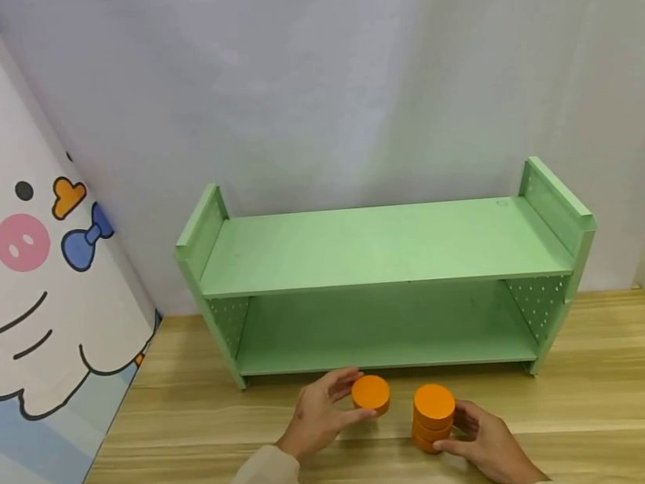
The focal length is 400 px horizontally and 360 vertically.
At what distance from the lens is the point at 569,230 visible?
0.548m

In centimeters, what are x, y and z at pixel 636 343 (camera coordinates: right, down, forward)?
(55.2, 19.8, 69.3)

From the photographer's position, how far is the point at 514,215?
599 millimetres

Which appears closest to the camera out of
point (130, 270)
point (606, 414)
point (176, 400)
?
point (606, 414)

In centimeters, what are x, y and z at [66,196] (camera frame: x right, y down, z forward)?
(-40.0, -7.9, 63.5)

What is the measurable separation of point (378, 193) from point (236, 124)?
26.4 centimetres

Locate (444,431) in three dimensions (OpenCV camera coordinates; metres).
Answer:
(0.164, 0.284, 0.543)

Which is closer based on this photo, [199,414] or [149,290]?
[199,414]

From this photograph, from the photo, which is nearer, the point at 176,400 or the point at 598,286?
the point at 176,400

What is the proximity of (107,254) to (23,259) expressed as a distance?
189 mm

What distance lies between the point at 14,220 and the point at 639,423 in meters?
0.928

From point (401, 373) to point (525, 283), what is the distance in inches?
10.74

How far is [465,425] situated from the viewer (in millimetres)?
582

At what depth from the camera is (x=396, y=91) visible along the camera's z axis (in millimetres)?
595

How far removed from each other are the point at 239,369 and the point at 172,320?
291mm

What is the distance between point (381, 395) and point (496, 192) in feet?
1.379

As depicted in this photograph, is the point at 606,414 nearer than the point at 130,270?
Yes

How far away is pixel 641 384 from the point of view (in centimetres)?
62.4

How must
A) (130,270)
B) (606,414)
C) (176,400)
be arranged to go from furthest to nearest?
(130,270) > (176,400) > (606,414)

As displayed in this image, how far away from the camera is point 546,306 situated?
0.613m

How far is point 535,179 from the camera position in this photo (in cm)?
60.4

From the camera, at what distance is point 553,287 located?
58.5cm

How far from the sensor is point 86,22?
0.539 m
